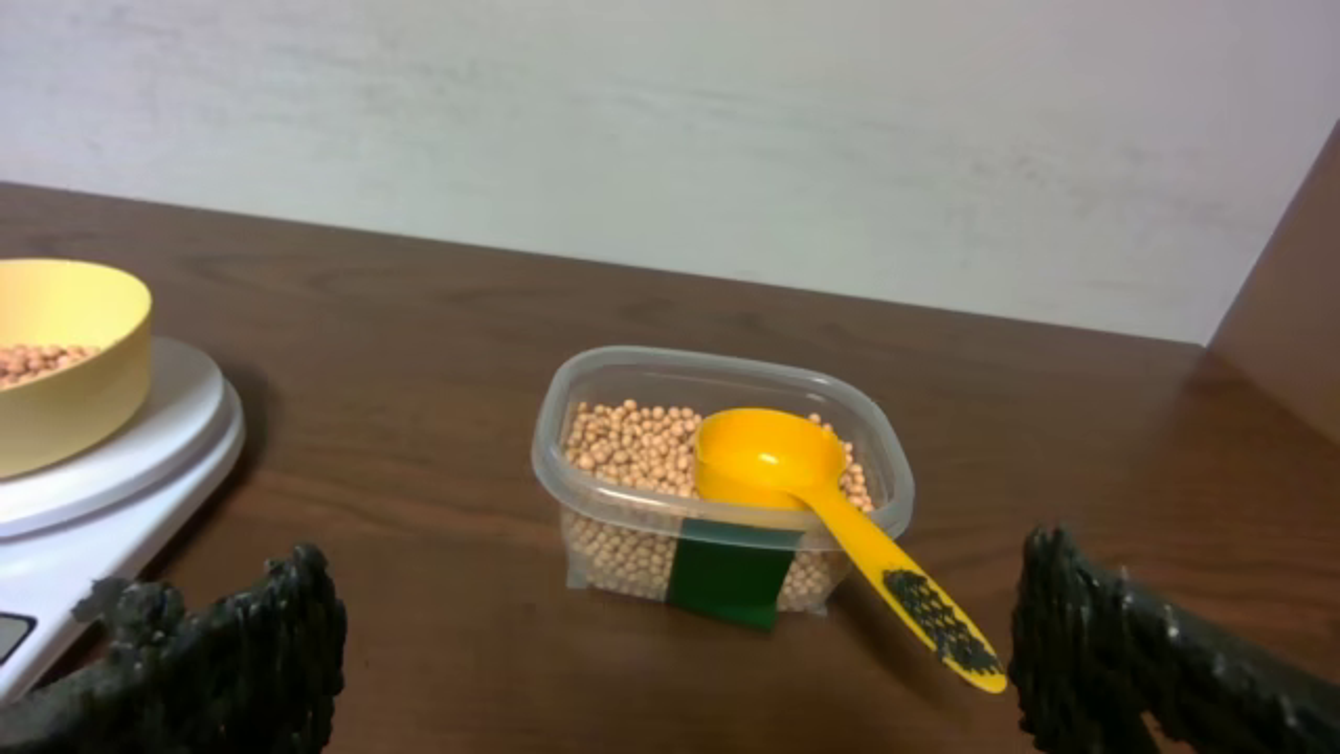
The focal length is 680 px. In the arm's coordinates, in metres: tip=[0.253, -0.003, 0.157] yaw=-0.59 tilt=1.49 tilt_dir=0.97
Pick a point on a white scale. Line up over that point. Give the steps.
White scale: at (95, 512)
Where the gripper would land: below the image
Gap right in the image: about -0.214 m
Gap up in the image: about 0.142 m
Image right, in the arm's axes = (cos(yaw), sin(yaw)) = (cos(-0.59), sin(-0.59)) = (0.831, -0.556)
Image up, in the arm's axes = (-sin(yaw), cos(yaw)) = (0.556, 0.831)
Move = gap right * image right + gap up * image up = -0.214 * (0.831, -0.556) + 0.142 * (0.556, 0.831) = (-0.099, 0.237) m
Goal = tip + move = (0.253, -0.003) + (-0.099, 0.237) = (0.154, 0.234) m
Length of the move = sqrt((-0.099)^2 + 0.237^2) = 0.257 m
Already lined up (within 0.02 m)? 0.257 >= 0.02, so no
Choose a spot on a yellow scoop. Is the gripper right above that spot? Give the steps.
Yellow scoop: at (769, 457)
Where the gripper would land: below the image
Gap right in the image: about 0.055 m
Gap up in the image: about 0.169 m
Image right, in the arm's axes = (cos(yaw), sin(yaw)) = (cos(-0.59), sin(-0.59)) = (0.831, -0.556)
Image up, in the arm's axes = (-sin(yaw), cos(yaw)) = (0.556, 0.831)
Move = gap right * image right + gap up * image up = 0.055 * (0.831, -0.556) + 0.169 * (0.556, 0.831) = (0.140, 0.110) m
Goal = tip + move = (0.253, -0.003) + (0.140, 0.110) = (0.393, 0.107) m
Length of the move = sqrt(0.140^2 + 0.110^2) = 0.178 m
Lined up (within 0.02 m)? 0.178 >= 0.02, so no
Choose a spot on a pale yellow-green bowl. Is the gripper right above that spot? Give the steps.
Pale yellow-green bowl: at (72, 302)
Where the gripper would land: below the image
Gap right in the image: about -0.269 m
Gap up in the image: about 0.224 m
Image right, in the arm's axes = (cos(yaw), sin(yaw)) = (cos(-0.59), sin(-0.59)) = (0.831, -0.556)
Image up, in the arm's axes = (-sin(yaw), cos(yaw)) = (0.556, 0.831)
Move = gap right * image right + gap up * image up = -0.269 * (0.831, -0.556) + 0.224 * (0.556, 0.831) = (-0.099, 0.336) m
Goal = tip + move = (0.253, -0.003) + (-0.099, 0.336) = (0.154, 0.333) m
Length of the move = sqrt((-0.099)^2 + 0.336^2) = 0.350 m
Lined up (within 0.02 m)? 0.350 >= 0.02, so no
